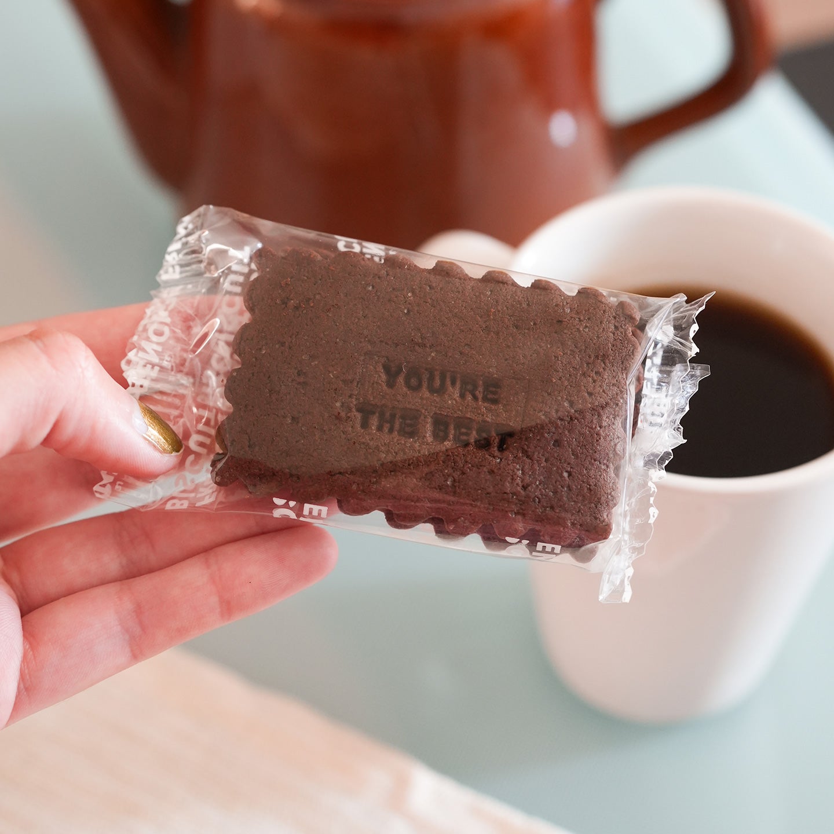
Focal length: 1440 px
[request] Please tell me how long the clear plastic wrapper is.
[reply] It measures roughly 3.5 inches.
[request] Looking at the picture, what's the actual width of the clear plastic wrapper?
[reply] I'd put it at 1.8 inches.
[request] How far is the clear plastic wrapper from where the picture was taken?
[reply] I'd estimate 8.8 inches.
